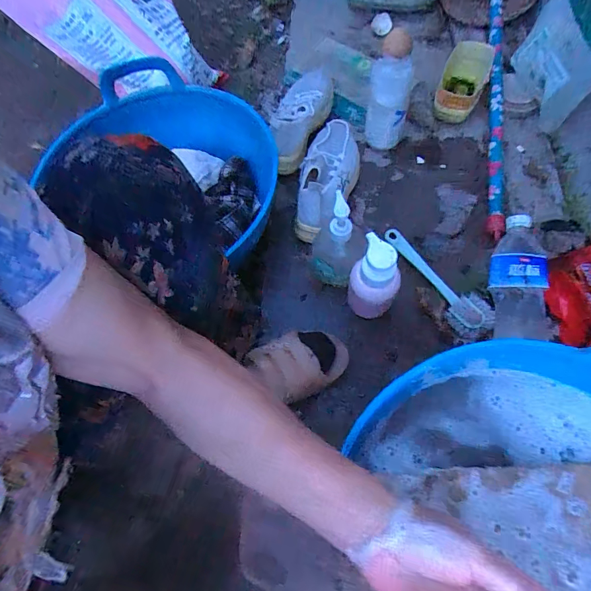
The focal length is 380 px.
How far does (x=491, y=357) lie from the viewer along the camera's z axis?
1.340 feet

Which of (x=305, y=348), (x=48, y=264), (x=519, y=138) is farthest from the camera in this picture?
(x=519, y=138)

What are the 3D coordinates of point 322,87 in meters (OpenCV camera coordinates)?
(0.053, -0.400, 0.733)

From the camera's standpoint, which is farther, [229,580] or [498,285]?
[498,285]

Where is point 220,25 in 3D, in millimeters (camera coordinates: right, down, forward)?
(-196, -705, 993)

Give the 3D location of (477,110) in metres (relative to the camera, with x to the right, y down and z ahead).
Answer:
(0.331, -0.337, 0.691)

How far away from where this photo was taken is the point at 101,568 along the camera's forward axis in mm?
332

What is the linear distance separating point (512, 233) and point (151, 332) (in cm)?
52.7

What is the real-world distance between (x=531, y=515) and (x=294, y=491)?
0.783 feet

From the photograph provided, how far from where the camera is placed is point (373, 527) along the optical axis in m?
0.248

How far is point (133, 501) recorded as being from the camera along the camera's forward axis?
1.173 ft

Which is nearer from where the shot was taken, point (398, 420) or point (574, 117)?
point (398, 420)

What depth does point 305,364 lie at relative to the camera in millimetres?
526

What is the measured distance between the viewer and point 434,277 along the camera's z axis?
0.588m

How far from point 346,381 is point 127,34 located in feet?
2.570

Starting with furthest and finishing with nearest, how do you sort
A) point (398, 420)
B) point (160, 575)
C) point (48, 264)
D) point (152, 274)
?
1. point (398, 420)
2. point (160, 575)
3. point (152, 274)
4. point (48, 264)

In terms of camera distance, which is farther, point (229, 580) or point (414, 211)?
point (414, 211)

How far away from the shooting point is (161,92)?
27.31 inches

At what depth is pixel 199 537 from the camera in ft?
1.174

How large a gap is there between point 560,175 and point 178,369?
71.9 cm

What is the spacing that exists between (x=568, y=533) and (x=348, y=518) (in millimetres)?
244

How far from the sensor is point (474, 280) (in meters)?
0.597

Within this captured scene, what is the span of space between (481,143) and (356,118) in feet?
0.767
